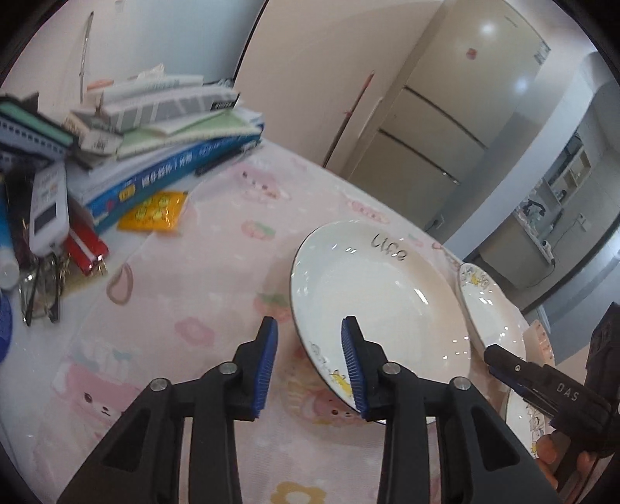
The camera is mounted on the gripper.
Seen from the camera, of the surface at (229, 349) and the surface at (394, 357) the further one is the surface at (394, 357).
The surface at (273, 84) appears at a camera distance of 117.4 cm.
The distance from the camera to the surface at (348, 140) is 123.5 cm.
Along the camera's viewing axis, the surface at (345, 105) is 117.0 cm out.
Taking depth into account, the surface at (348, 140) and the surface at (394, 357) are 131.5 cm apart.
